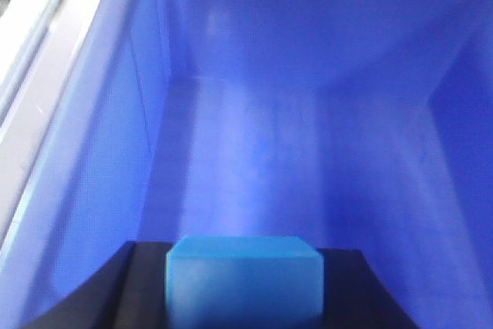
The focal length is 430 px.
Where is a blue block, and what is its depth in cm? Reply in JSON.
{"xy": [242, 309], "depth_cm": 9.2}
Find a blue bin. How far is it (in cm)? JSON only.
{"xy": [83, 212], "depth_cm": 24.8}
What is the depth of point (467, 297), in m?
0.377
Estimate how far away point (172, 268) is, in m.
0.092
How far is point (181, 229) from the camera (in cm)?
39.5
